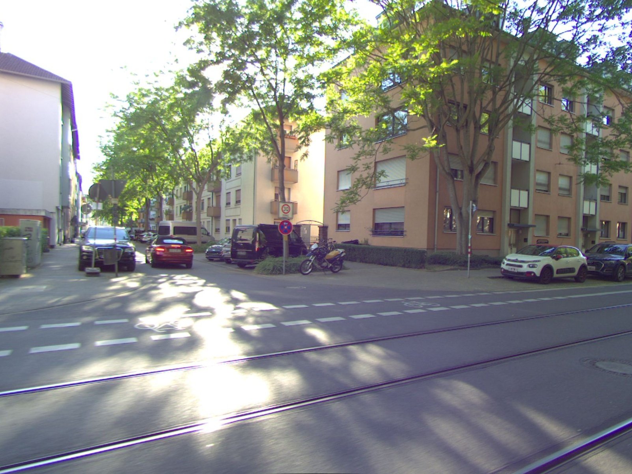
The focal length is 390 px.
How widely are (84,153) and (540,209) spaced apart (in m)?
45.1

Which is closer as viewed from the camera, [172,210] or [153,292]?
[153,292]

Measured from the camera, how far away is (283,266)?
16225 millimetres

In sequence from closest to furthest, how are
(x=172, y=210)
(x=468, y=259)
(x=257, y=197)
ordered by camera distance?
(x=468, y=259), (x=257, y=197), (x=172, y=210)

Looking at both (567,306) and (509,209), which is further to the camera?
(509,209)

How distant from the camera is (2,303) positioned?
7.73m

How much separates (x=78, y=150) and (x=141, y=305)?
5437 centimetres

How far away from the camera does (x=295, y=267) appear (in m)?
16.7

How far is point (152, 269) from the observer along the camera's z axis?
51.0 ft

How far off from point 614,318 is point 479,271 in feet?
29.1

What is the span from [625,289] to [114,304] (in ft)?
48.0

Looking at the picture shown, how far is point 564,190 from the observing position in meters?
28.5

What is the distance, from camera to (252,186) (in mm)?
34976

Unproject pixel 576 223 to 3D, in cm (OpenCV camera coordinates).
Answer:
(1920, -95, 2855)

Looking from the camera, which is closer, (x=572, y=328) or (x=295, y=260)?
(x=572, y=328)

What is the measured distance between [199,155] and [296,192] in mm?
9250

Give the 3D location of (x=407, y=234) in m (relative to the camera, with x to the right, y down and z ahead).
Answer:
(5.22, -0.17, 22.13)

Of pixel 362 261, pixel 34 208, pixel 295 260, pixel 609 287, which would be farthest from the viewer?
pixel 34 208

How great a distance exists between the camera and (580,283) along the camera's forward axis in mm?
14337

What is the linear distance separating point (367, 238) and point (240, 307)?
1802 cm

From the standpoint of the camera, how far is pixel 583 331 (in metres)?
6.44

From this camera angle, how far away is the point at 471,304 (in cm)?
880

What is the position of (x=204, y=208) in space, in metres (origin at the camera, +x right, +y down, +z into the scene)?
(-14.30, -3.44, 49.76)
